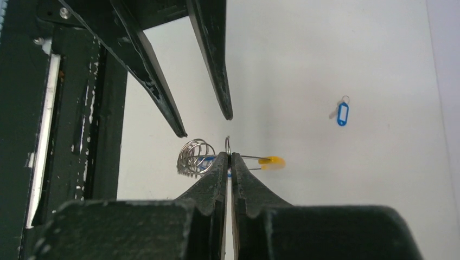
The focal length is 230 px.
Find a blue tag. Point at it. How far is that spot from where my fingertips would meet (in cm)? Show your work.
Where the fingertips would meet: at (228, 157), depth ≈ 14.9 cm
Blue tag: at (342, 114), depth ≈ 46.2 cm
Forward = object depth − fingertip depth = 46.2 − 14.9 = 31.3 cm
Right of the fingertips ≈ 22.2 cm
Down from the fingertips ≈ -4.9 cm
Straight-line distance = √(forward² + right² + down²) = √(31.3² + 22.2² + (-4.9)²) = 38.7 cm
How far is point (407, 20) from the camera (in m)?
0.572
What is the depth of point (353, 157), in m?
0.456
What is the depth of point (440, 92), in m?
0.562
